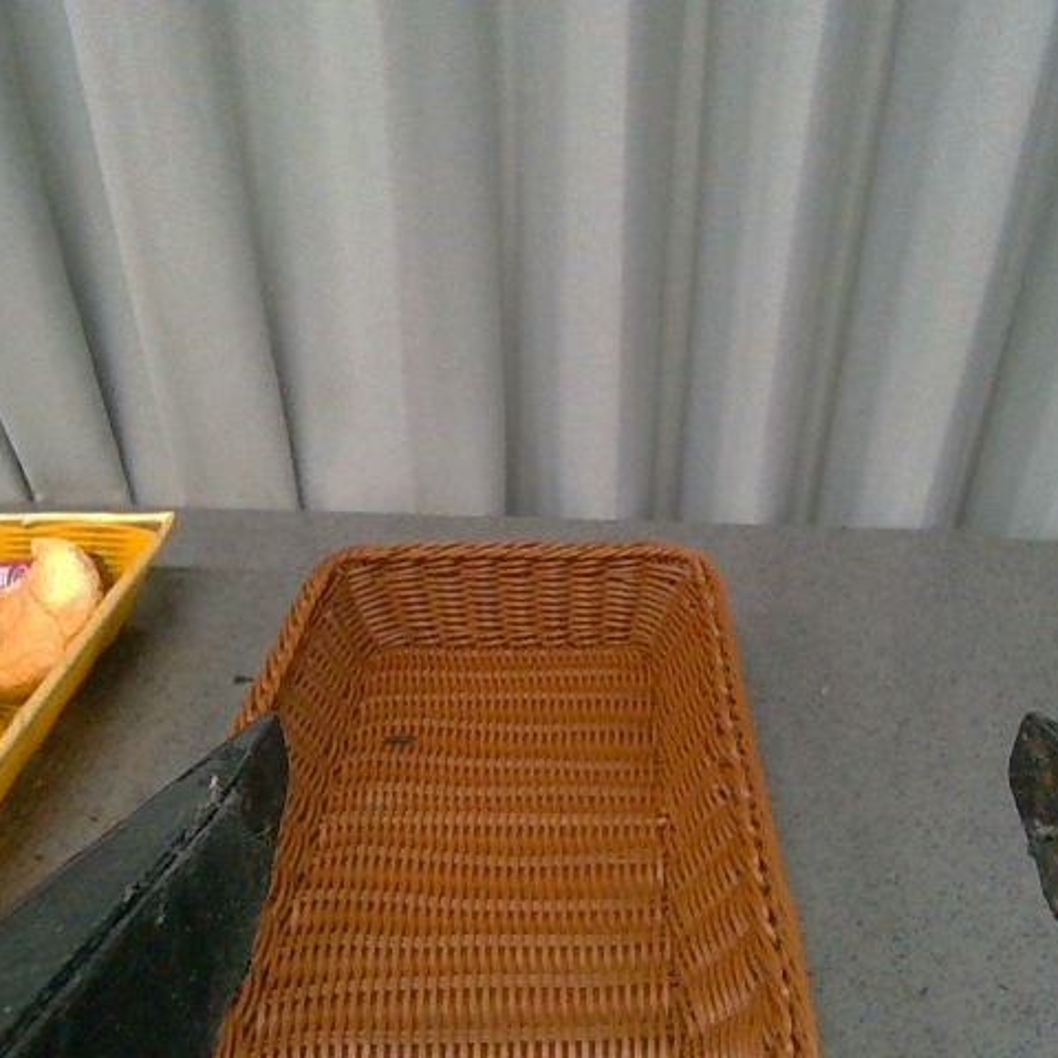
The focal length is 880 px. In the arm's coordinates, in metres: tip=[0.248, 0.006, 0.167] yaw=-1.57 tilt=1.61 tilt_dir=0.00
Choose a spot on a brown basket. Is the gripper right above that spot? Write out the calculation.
Brown basket: at (527, 858)
Going straight down, the gripper lands: below the image
Error right in the image ≈ -0.031 m
Error up in the image ≈ 0.216 m
Image right, in the arm's axes = (cos(yaw), sin(yaw)) = (cos(-1.57), sin(-1.57)) = (0.001, -1.000)
Image up, in the arm's axes = (-sin(yaw), cos(yaw)) = (1.000, 0.001)
Move = error right × image right + error up × image up = -0.031 × (0.001, -1.000) + 0.216 × (1.000, 0.001) = (0.216, 0.031) m
Target = tip + move = (0.248, 0.006) + (0.216, 0.031) = (0.464, 0.037) m
Distance to move = √(0.216² + 0.031²) = 0.218 m
Lined up (within 0.02 m)? 0.218 ≥ 0.02, so no
